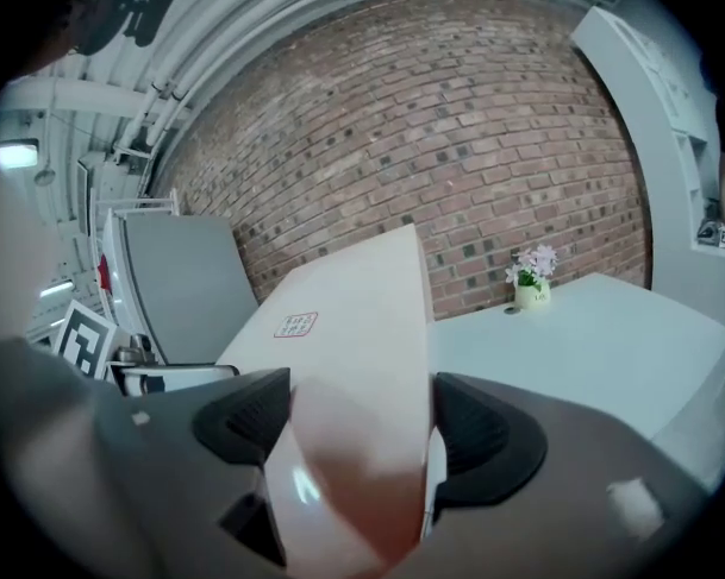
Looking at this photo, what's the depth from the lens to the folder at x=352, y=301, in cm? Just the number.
12.2
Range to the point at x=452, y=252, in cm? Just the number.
60.0
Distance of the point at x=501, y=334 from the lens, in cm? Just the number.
43.9
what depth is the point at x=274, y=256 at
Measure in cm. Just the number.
79.5
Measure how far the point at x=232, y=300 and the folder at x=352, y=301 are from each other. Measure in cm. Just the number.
80.1
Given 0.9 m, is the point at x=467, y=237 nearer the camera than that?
Yes.
